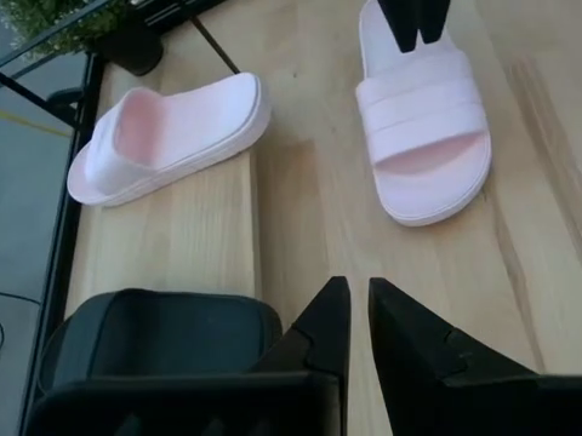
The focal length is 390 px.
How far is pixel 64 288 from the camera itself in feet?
1.654

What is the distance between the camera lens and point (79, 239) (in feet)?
1.745

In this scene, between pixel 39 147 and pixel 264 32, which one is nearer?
pixel 264 32

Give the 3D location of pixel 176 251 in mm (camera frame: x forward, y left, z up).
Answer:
(383, 108, -32)

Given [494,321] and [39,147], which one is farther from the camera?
[39,147]

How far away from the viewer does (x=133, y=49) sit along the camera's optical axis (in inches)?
22.01

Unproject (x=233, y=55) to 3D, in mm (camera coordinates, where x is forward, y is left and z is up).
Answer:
(533, 76, 218)

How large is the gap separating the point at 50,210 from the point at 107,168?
1.969 m

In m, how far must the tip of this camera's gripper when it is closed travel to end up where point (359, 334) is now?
0.227

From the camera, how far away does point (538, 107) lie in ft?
1.036

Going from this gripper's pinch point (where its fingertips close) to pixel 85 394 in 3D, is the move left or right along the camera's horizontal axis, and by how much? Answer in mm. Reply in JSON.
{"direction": "left", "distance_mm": 37}

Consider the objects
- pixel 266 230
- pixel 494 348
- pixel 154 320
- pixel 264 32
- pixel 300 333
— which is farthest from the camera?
pixel 264 32

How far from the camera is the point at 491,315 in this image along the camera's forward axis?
0.906 feet

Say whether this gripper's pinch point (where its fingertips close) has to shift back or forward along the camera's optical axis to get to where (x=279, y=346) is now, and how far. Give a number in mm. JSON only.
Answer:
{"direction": "back", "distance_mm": 41}

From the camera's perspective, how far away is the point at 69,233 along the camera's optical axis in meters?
0.536

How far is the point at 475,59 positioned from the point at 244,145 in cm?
23.7

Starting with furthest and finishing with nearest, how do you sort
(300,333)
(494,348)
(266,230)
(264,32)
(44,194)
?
(44,194), (264,32), (266,230), (494,348), (300,333)

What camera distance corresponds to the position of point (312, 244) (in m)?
0.370

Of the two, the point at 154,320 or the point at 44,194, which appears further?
the point at 44,194

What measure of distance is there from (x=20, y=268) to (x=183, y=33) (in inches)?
75.50

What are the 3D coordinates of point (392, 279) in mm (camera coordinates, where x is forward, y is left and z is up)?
(322, -85, -51)

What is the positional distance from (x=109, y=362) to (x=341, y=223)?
0.219 m

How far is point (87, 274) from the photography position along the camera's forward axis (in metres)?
0.497

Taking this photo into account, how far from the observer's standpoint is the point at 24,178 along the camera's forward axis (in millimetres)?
2272

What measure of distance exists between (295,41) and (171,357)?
0.389m

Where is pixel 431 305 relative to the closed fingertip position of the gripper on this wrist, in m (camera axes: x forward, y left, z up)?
(0.191, -0.091, -0.049)

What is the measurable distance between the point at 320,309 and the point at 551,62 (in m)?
0.364
